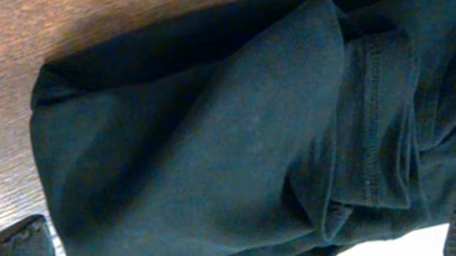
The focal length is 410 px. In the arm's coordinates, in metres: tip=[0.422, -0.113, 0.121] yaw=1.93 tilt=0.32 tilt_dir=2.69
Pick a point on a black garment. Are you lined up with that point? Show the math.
Black garment: pixel (271, 132)
Going straight down, the gripper lands at: (207, 131)
Offset right in the picture ≈ 0.029 m
Offset up in the picture ≈ -0.005 m
Picture right, in the arm's axes = (cos(yaw), sin(yaw)) = (cos(1.93), sin(1.93)) = (-0.352, 0.936)
Picture up, in the arm's axes = (-sin(yaw), cos(yaw)) = (-0.936, -0.352)
Move = offset right × picture right + offset up × picture up = 0.029 × (-0.352, 0.936) + (-0.005) × (-0.936, -0.352) = (-0.006, 0.029) m
Goal = tip + move = (0.422, -0.113) + (-0.006, 0.029) = (0.416, -0.084) m
Distance to move = √((-0.006)² + 0.029²) = 0.030 m
Lined up (within 0.02 m)? 0.030 ≥ 0.02, so no
